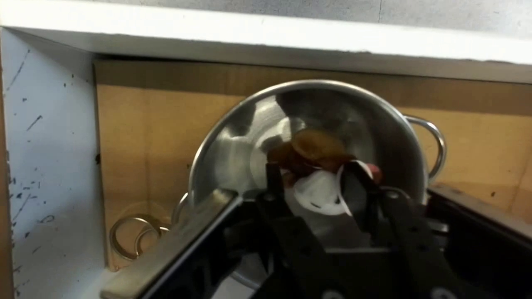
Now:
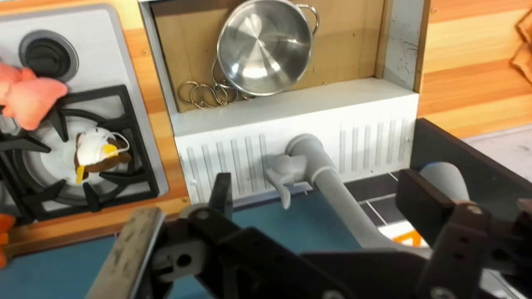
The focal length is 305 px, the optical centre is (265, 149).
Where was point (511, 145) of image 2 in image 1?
out of view
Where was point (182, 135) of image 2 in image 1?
out of view
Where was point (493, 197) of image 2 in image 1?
out of view
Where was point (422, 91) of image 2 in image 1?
out of view
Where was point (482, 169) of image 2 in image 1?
out of view
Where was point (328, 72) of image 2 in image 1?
hidden
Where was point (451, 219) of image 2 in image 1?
on the gripper
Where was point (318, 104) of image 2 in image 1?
out of view
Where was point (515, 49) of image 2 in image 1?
out of view
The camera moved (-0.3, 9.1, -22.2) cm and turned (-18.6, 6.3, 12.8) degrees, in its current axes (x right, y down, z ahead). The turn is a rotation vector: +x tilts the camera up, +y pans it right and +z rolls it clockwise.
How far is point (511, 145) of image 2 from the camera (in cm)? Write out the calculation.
Match in image 1: out of view, so can't triangulate
Depth by eye ≈ 42.5 cm
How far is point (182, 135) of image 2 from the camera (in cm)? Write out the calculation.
Match in image 1: out of view, so can't triangulate
Depth by eye ≈ 36.6 cm
